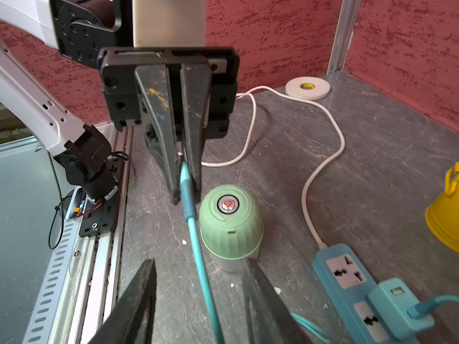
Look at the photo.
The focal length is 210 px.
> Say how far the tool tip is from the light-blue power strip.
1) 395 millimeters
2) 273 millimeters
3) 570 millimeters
2
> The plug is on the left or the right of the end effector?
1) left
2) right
2
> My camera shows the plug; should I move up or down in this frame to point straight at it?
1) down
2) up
1
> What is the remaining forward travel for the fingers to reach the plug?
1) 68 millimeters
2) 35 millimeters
1
